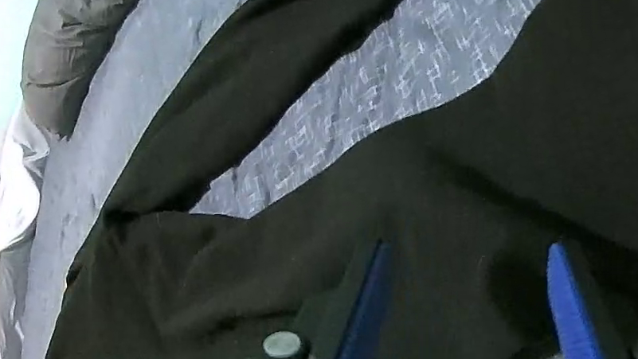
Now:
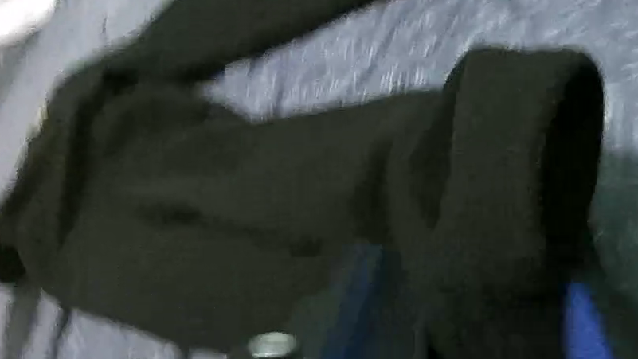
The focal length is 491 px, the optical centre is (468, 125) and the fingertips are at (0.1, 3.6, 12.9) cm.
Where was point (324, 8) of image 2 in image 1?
[272, 103]
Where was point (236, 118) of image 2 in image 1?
[236, 222]
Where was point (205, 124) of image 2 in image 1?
[213, 242]
